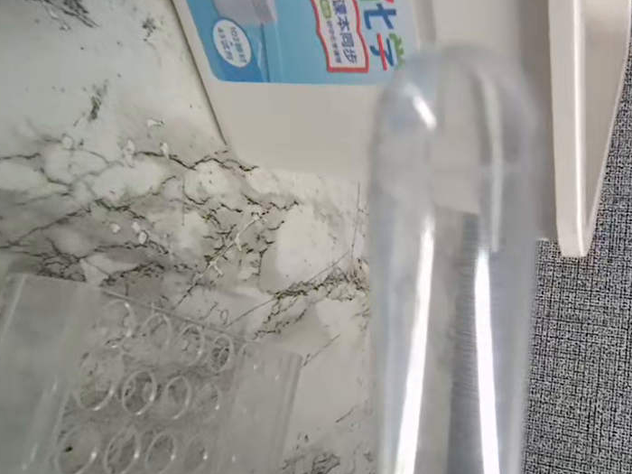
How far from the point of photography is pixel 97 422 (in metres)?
0.253

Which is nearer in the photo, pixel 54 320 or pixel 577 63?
pixel 577 63

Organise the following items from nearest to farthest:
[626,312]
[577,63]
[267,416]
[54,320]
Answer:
[577,63]
[54,320]
[267,416]
[626,312]

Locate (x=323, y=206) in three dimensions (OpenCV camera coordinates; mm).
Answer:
(9, -18, 388)

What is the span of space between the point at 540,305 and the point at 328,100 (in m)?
0.569

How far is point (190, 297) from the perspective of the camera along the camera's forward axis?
0.293 meters

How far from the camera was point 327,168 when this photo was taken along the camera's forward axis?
27.2 cm

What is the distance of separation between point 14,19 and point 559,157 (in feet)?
0.594

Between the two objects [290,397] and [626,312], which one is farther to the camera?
[626,312]

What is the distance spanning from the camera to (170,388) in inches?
11.21

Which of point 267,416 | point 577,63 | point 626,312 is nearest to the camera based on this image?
point 577,63

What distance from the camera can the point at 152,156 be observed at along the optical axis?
26.8 cm

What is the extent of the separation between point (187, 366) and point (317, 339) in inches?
4.64

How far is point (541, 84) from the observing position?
186 millimetres

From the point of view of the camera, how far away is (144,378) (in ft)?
0.891

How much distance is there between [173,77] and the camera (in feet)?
0.904

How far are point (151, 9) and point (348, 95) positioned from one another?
0.089m

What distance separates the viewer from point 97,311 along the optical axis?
0.818ft

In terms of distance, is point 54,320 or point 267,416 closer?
point 54,320

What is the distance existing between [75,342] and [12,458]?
3.9 cm

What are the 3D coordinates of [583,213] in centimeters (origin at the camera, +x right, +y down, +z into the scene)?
(9.8, -0.8, 20.5)

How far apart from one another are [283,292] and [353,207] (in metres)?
0.092

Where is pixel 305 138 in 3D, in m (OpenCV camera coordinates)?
(-0.001, -0.039, 0.266)
